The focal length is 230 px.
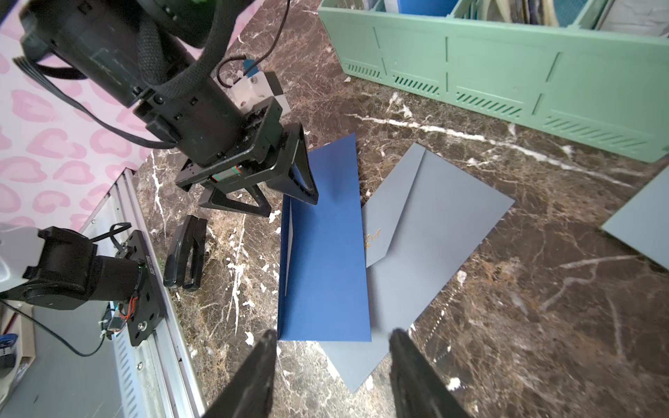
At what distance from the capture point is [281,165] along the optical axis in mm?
185

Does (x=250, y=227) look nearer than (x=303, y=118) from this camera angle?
Yes

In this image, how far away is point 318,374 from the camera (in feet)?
0.776

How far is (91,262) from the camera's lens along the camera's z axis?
346 millimetres

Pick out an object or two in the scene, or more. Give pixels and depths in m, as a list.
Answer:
- grey envelope (442, 217): 0.229 m
- blue envelope (326, 260): 0.263 m

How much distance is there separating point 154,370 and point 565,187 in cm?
52.1

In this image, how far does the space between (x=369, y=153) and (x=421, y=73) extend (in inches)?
3.75

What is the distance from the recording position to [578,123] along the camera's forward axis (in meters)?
0.186

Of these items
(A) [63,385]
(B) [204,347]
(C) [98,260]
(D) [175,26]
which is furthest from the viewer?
(A) [63,385]

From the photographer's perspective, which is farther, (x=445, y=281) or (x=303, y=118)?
(x=303, y=118)

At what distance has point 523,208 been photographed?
204 millimetres

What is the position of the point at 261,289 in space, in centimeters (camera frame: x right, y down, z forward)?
(-9.0, 9.5, 29.8)

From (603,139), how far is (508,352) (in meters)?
0.173

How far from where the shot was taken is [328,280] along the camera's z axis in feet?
0.836

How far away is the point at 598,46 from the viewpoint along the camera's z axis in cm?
14.2

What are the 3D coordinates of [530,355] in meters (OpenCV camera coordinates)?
(0.149, 0.101, 0.174)

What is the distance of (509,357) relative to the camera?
17.9 centimetres

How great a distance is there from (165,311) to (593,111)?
0.533 m
